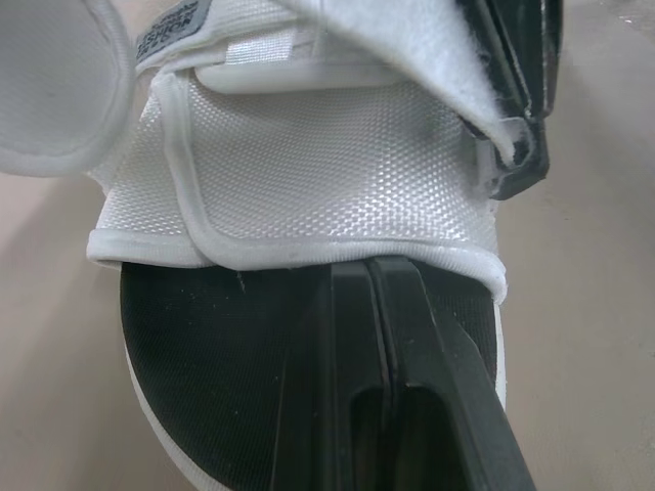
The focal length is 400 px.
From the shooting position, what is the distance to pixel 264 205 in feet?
0.31

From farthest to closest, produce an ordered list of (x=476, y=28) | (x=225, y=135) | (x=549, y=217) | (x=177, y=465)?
(x=549, y=217)
(x=225, y=135)
(x=177, y=465)
(x=476, y=28)

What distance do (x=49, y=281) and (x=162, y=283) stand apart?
67 mm

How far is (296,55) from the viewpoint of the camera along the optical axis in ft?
0.32

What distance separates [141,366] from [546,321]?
0.355 ft

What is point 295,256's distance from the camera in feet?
0.28

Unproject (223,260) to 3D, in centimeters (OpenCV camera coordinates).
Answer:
(-2.4, 0.3, 9.4)

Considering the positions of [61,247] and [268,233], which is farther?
[61,247]

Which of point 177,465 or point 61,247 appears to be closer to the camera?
point 177,465

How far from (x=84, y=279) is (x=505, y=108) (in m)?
0.14

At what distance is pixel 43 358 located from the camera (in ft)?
0.40

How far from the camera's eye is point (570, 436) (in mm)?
94

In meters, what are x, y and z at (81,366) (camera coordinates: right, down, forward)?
(-0.073, 0.035, 0.116)

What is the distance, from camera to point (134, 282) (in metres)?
0.11

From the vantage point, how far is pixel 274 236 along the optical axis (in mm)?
89

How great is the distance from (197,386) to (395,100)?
0.266 feet

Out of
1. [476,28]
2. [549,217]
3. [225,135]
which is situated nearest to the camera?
[476,28]

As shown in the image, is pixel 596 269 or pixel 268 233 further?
pixel 596 269

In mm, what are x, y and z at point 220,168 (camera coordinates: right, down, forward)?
(-28, -20, 105)

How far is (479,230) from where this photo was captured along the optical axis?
0.09 m

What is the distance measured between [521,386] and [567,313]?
1.10 inches

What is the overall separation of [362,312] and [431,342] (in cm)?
1.1

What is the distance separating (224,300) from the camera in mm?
98
